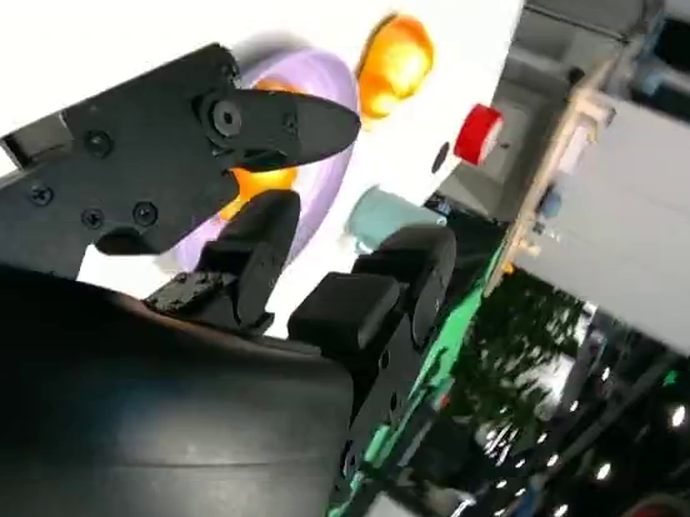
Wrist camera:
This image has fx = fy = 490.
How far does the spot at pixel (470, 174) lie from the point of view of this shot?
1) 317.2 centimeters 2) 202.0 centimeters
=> 2
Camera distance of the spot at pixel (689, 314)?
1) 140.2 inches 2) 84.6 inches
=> 2
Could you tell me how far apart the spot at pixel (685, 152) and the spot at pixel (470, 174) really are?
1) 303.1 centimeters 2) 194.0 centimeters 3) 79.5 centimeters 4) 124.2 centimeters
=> 3
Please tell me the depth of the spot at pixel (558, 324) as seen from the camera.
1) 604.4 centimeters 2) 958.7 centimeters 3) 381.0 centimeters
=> 3
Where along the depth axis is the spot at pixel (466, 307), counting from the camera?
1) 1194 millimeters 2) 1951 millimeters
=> 1
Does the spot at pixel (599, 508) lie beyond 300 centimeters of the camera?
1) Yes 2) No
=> 1
